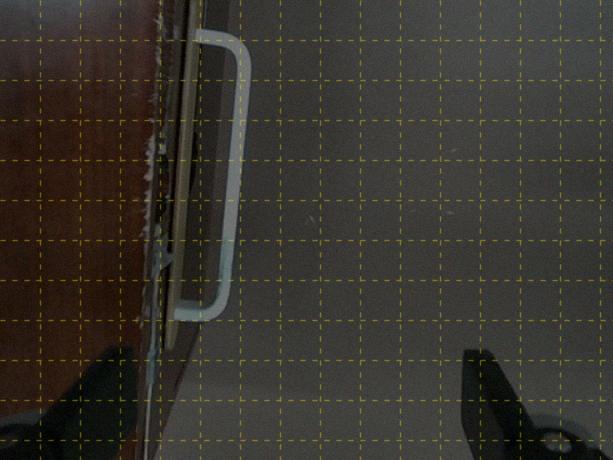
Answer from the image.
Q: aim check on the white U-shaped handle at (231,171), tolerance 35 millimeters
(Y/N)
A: N.
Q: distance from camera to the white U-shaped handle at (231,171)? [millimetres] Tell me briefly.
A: About 309 millimeters.
